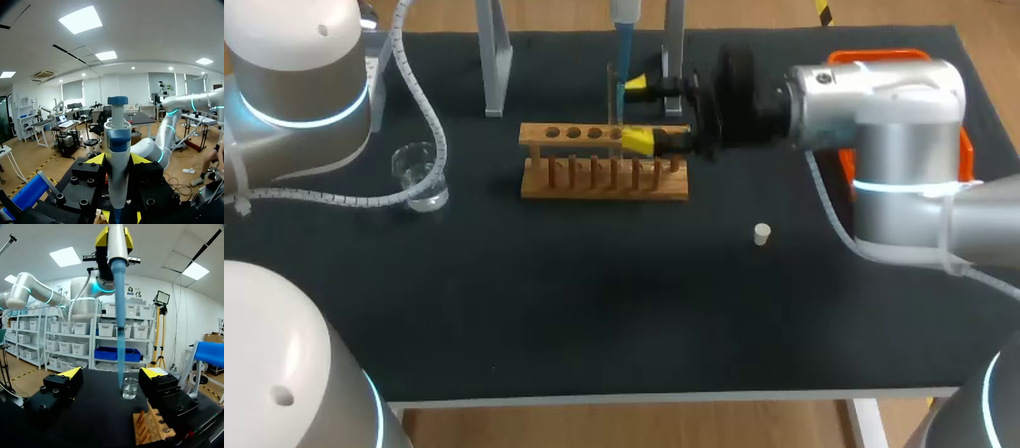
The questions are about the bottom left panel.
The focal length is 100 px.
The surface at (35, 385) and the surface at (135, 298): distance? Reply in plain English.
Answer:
The direct distance between the surface at (35, 385) and the surface at (135, 298) works out to 288cm.
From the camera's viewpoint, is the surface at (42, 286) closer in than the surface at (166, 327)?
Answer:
Yes
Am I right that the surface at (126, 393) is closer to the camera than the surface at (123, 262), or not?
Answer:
No
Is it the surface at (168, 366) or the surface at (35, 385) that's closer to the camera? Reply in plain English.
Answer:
When the surface at (168, 366) and the surface at (35, 385) are compared by distance to the camera, the closer is the surface at (35, 385).
